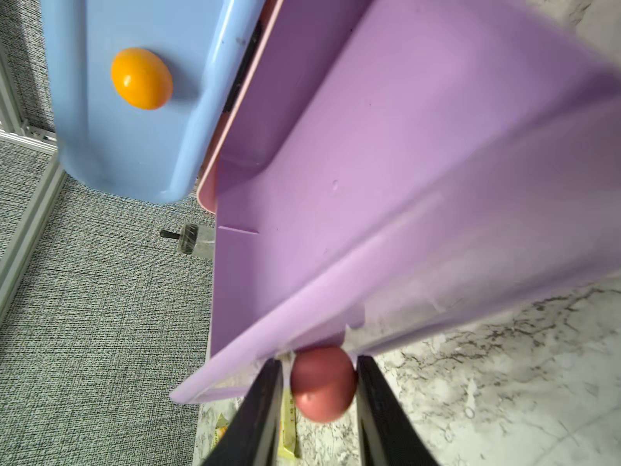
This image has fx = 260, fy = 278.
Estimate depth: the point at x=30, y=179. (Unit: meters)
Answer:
0.606 meters
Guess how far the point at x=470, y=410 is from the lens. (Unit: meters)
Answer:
0.154 meters
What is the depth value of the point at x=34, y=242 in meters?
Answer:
0.565 meters
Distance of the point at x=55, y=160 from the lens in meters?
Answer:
0.629 meters
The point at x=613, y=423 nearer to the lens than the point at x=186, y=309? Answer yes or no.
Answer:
Yes
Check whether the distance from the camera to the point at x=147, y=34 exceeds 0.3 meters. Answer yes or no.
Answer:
No
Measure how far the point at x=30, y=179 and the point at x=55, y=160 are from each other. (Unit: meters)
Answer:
0.062 meters
